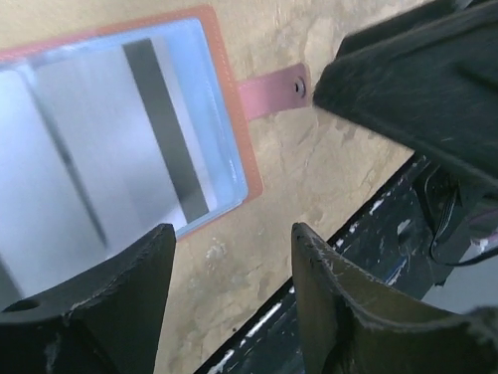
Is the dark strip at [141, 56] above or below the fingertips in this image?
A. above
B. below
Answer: A
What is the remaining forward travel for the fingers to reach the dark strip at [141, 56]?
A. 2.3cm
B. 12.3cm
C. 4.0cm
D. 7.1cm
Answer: D
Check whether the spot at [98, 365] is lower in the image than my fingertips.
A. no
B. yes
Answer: B
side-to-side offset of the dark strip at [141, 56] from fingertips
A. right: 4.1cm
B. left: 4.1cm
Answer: B
